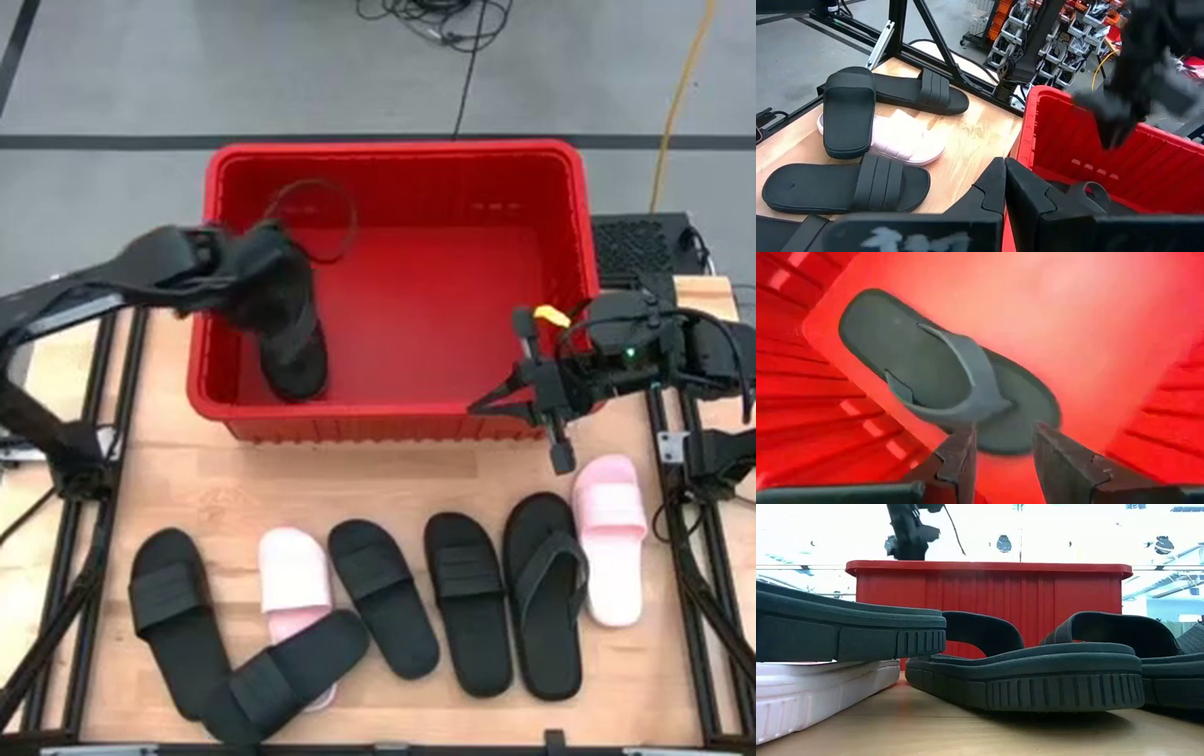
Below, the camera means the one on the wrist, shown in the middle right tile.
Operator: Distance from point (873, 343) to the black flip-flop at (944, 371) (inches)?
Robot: approx. 3.7 inches
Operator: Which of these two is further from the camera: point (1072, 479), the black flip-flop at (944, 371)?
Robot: the black flip-flop at (944, 371)
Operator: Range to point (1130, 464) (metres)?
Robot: approx. 0.228 metres
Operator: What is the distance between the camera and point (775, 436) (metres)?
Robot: approx. 0.153 metres
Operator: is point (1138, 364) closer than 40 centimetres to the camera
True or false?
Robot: true
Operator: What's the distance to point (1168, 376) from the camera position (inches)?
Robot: approx. 11.0 inches
